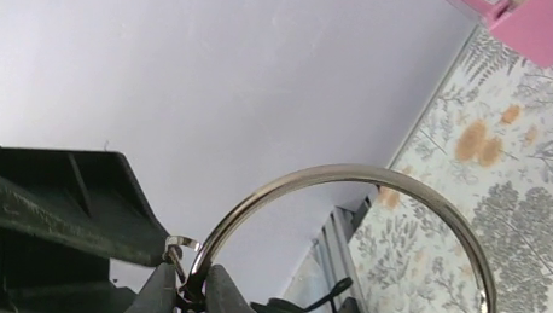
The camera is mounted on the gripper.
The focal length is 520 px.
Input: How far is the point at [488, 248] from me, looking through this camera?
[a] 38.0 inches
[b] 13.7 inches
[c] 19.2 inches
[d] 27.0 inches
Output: c
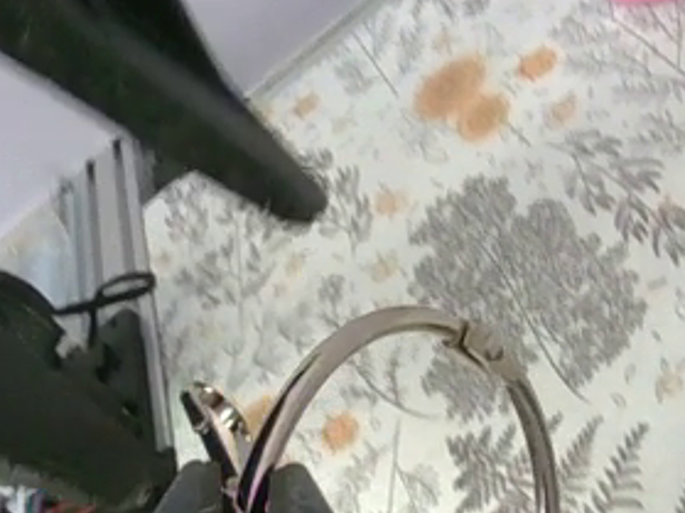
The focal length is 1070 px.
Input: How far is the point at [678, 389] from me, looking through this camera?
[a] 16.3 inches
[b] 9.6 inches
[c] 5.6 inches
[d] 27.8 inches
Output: a
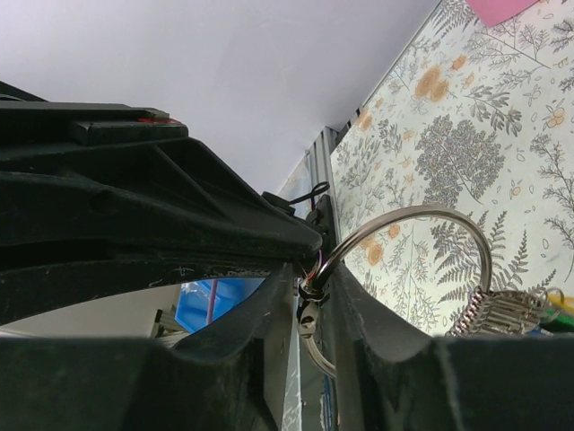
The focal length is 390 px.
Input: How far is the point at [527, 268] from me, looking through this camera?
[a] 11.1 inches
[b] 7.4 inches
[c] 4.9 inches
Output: a
